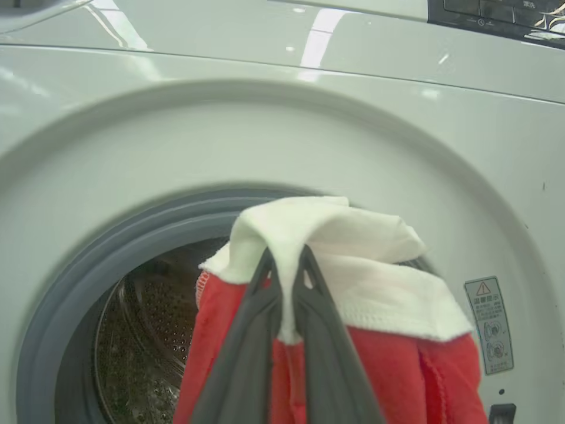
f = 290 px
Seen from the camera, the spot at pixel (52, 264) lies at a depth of 18.1 centimetres.
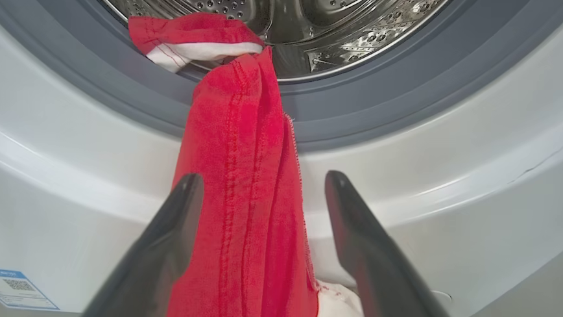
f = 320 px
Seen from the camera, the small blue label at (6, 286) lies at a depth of 34.0 centimetres.
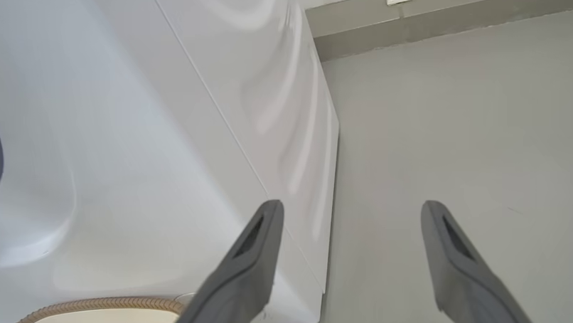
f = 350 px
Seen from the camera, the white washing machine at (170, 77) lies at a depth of 24.0 centimetres.
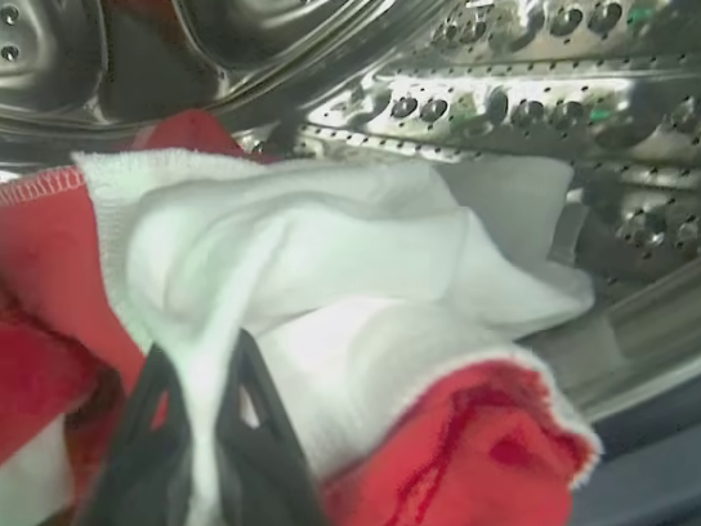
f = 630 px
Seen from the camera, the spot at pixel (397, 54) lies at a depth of 33.8 centimetres.
